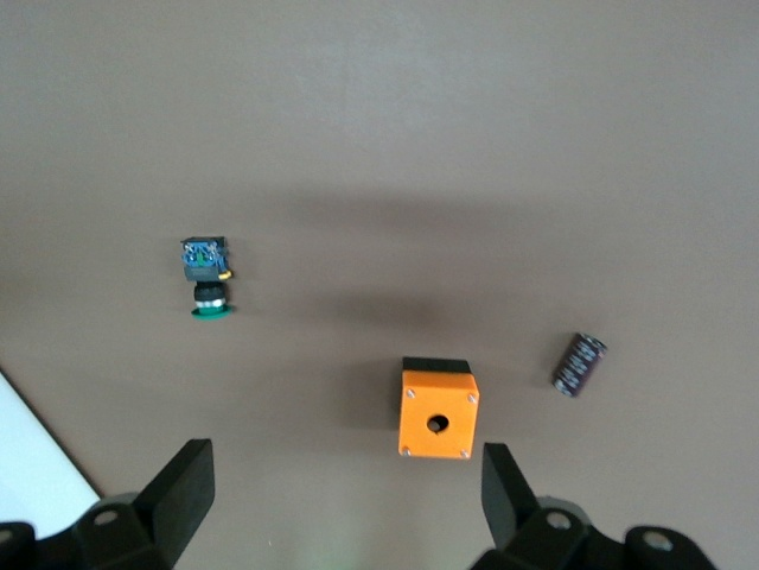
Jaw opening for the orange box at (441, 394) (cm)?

7.3 centimeters.

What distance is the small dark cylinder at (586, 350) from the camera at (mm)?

461 millimeters.

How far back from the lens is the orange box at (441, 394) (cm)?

43.7 centimeters.

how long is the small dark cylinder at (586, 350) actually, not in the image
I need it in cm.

6.4 centimeters.

